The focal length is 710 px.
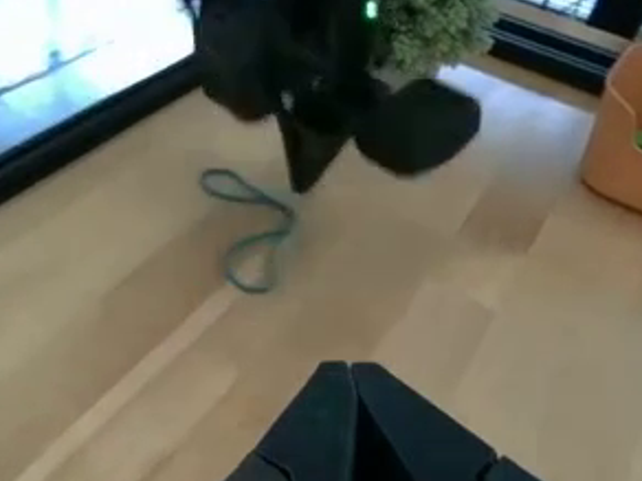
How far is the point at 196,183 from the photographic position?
482mm

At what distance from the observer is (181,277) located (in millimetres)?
409

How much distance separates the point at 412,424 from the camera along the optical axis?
8.2cm

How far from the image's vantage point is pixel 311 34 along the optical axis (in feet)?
1.261

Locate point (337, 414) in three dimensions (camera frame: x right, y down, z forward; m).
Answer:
(0.002, 0.021, 0.085)

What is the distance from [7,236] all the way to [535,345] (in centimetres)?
31.5

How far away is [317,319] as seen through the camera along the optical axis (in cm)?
40.5

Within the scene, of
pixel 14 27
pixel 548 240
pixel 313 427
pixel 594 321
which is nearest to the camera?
pixel 313 427

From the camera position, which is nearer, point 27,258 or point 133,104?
point 27,258

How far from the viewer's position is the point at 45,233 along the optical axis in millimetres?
414

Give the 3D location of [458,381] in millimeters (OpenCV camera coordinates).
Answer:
(73, 76, 389)

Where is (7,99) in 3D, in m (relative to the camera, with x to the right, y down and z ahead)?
(-0.946, -0.424, 2.088)

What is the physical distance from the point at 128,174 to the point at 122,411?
0.195 meters

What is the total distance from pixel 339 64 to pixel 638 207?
11.06 inches

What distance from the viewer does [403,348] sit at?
0.400 metres

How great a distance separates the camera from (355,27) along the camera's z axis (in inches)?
15.31

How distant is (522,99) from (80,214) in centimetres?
42.4

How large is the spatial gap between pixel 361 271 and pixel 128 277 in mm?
142

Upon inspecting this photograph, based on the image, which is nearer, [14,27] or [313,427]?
[313,427]

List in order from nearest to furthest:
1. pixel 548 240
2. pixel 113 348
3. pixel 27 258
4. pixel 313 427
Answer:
pixel 313 427 < pixel 113 348 < pixel 27 258 < pixel 548 240

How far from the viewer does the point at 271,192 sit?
0.489 m

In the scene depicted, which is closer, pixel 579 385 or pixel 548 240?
pixel 579 385

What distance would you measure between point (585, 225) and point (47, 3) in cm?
257.7
